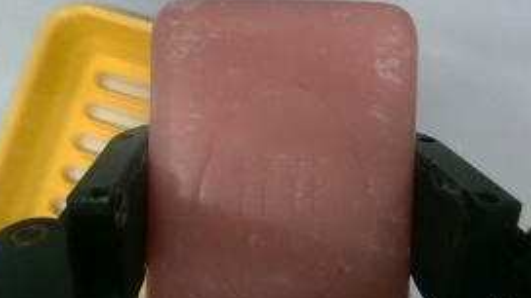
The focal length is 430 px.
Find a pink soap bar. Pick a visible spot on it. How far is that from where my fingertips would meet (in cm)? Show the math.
Where the fingertips would meet: pixel (261, 162), depth ≈ 11.2 cm
Pink soap bar: pixel (282, 152), depth ≈ 7.0 cm
Ahead = object depth - fingertip depth = 7.0 - 11.2 = -4.2 cm
Right of the fingertips ≈ 0.0 cm
Down from the fingertips ≈ -0.4 cm
Distance = √(ahead² + right² + down²) = √((-4.2)² + 0.0² + (-0.4)²) = 4.2 cm
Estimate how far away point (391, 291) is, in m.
0.071
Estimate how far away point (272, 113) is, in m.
0.070
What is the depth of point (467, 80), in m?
0.238
